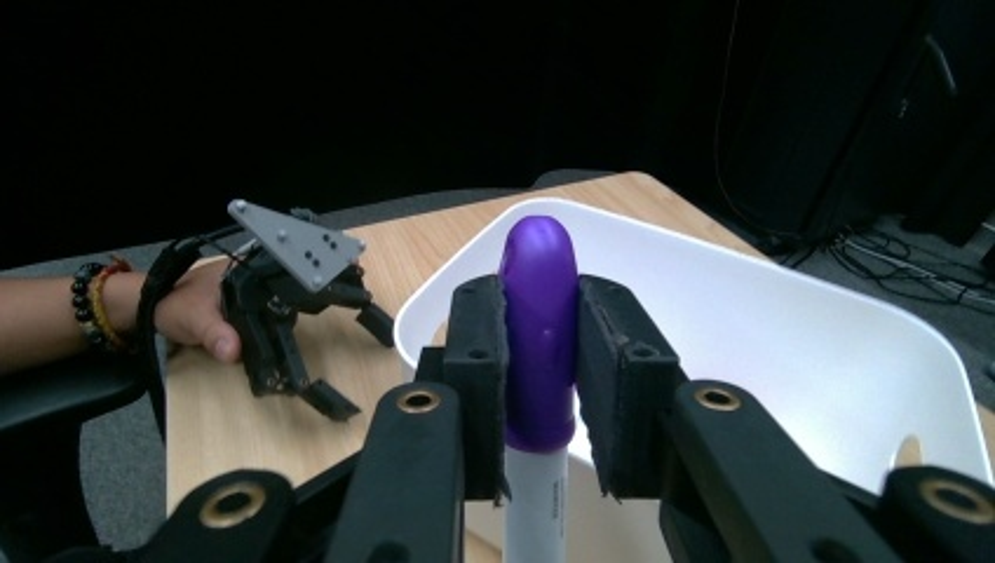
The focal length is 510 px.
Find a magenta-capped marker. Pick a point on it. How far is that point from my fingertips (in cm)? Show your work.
Where the fingertips would meet: at (536, 311), depth ≈ 11.2 cm
Magenta-capped marker: at (536, 261), depth ≈ 9.8 cm
Ahead = object depth − fingertip depth = 9.8 − 11.2 = -1.4 cm
Right of the fingertips ≈ -0.1 cm
Down from the fingertips ≈ -1.0 cm
Total distance = √(ahead² + right² + down²) = √((-1.4)² + (-0.1)² + (-1.0)²) = 1.7 cm
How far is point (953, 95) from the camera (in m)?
1.456
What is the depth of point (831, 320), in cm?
30.2
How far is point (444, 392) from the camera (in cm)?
7.1
